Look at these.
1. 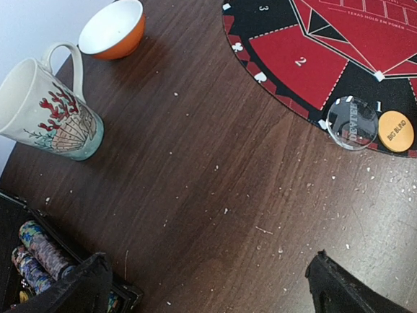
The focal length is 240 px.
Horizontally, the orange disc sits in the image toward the right.
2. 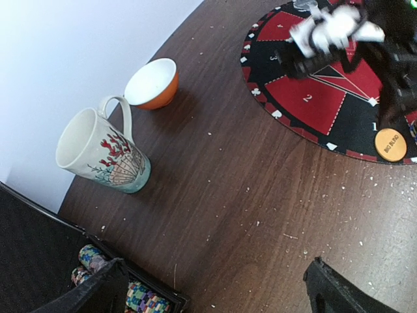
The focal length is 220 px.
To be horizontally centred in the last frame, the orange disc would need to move left.
